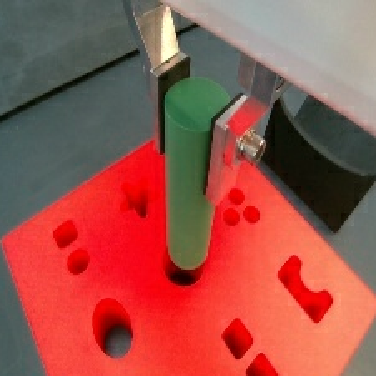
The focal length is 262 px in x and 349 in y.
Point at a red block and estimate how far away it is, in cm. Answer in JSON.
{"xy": [152, 302], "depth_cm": 20.3}
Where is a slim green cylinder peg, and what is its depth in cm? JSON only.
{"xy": [190, 175], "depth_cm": 13.4}
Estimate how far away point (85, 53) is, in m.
0.40
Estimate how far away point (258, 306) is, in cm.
20.4
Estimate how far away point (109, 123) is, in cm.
36.3
